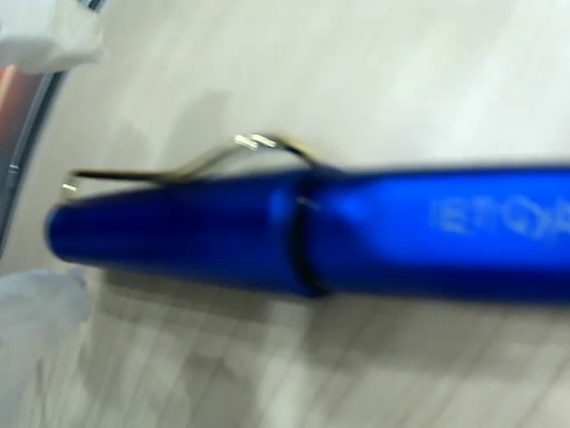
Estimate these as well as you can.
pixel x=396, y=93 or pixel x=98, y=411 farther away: pixel x=98, y=411
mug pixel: Not in this picture.
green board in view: NO.
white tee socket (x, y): No white tee socket visible.
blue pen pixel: x=312, y=237
